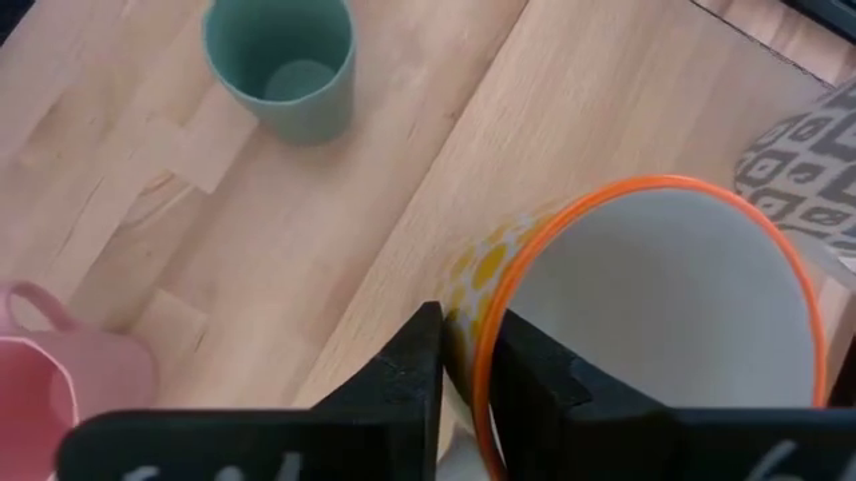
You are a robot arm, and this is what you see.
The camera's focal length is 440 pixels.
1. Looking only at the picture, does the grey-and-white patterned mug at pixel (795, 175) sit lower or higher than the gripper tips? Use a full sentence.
The grey-and-white patterned mug at pixel (795, 175) is higher in the picture.
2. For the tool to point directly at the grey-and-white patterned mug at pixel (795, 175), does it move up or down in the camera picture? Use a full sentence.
In this camera frame, the fingers aim at the grey-and-white patterned mug at pixel (795, 175) once they move up.
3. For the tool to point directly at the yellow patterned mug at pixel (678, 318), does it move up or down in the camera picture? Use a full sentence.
In this camera frame, the fingers aim at the yellow patterned mug at pixel (678, 318) once they move down.
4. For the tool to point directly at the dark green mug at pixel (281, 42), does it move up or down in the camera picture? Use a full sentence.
In this camera frame, the fingers aim at the dark green mug at pixel (281, 42) once they move up.
